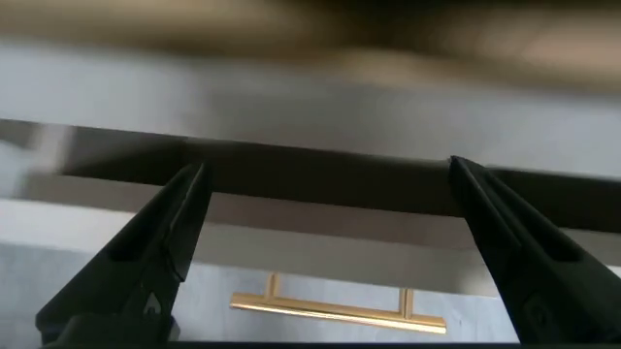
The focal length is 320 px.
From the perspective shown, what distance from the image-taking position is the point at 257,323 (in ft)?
1.963

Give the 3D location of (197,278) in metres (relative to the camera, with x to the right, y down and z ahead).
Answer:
(-0.222, 0.208, 0.628)

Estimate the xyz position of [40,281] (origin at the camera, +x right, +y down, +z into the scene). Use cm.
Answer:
(-54.7, 22.0, 64.1)

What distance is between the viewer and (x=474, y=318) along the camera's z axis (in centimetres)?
56.1

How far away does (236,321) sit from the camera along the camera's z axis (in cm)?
60.2

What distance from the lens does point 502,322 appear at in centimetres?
56.0

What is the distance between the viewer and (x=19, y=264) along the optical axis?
64.9cm

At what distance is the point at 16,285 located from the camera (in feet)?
2.105

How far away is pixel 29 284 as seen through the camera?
641mm

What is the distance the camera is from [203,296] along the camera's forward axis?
0.618m

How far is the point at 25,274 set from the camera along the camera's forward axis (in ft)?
2.117
